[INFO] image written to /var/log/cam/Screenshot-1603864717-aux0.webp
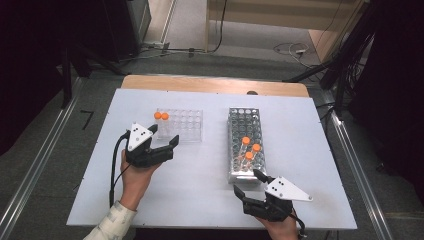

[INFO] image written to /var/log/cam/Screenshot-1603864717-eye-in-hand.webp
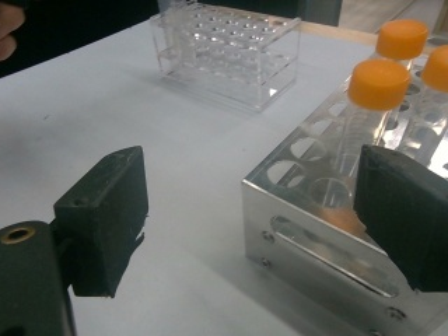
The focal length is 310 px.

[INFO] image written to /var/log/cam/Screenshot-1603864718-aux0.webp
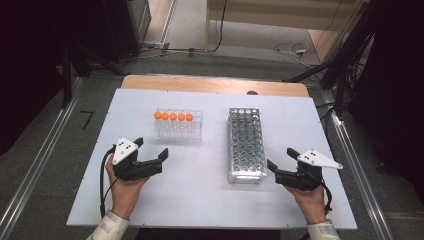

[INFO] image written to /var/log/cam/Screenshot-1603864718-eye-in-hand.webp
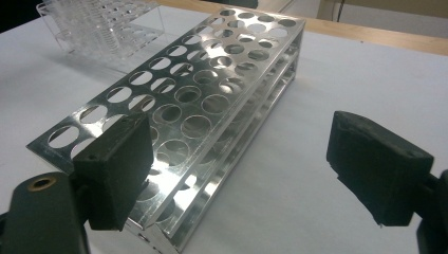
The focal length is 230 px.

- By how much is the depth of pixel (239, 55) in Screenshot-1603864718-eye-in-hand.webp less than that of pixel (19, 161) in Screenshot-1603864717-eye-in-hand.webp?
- 0.097 m
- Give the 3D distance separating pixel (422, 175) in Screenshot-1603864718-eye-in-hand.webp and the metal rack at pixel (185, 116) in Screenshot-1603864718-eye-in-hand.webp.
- Roughly 0.123 m
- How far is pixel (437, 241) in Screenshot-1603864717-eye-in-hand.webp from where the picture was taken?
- Roughly 0.070 m
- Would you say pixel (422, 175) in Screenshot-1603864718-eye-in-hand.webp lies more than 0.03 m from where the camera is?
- Yes
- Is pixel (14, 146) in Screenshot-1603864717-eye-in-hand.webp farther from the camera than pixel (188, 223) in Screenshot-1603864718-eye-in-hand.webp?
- Yes
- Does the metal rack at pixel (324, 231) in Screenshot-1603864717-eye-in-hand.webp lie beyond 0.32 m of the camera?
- No
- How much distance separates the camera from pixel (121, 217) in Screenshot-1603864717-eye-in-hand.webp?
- Roughly 0.082 m
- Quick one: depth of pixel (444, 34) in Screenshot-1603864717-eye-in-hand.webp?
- Roughly 1.301 m
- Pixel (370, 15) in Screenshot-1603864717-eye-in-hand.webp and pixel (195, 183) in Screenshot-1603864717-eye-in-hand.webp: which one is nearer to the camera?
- Pixel (195, 183) in Screenshot-1603864717-eye-in-hand.webp
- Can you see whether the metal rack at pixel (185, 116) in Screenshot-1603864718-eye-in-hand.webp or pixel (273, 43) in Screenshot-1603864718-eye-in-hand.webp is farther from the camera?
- Pixel (273, 43) in Screenshot-1603864718-eye-in-hand.webp
